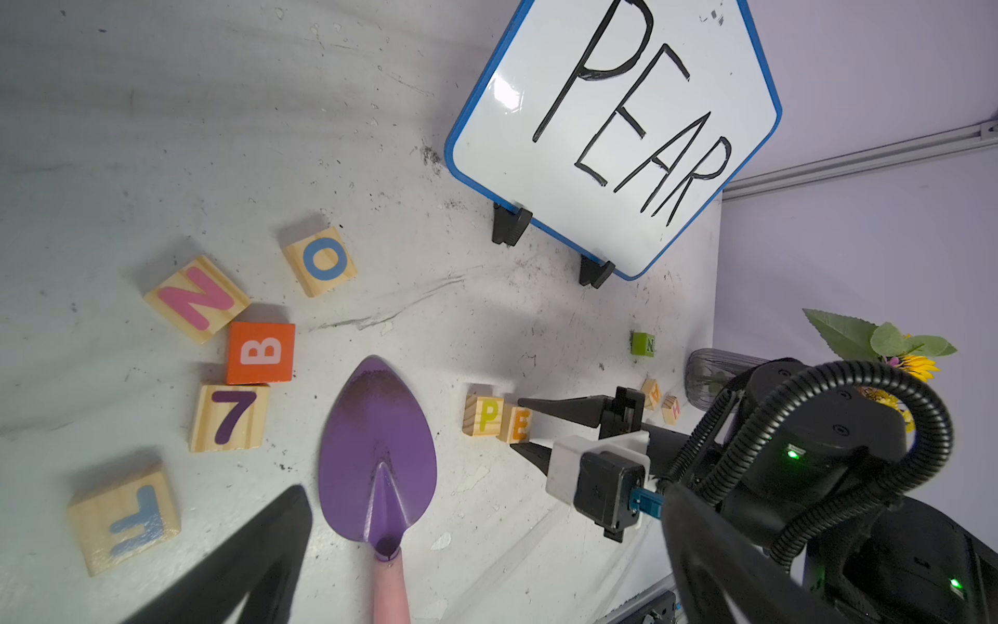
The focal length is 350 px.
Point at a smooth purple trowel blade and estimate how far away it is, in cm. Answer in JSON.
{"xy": [376, 451], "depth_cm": 21.5}
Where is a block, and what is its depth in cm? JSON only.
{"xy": [199, 300], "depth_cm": 16.7}
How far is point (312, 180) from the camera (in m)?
0.214
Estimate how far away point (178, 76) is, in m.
0.173
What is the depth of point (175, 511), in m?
0.162
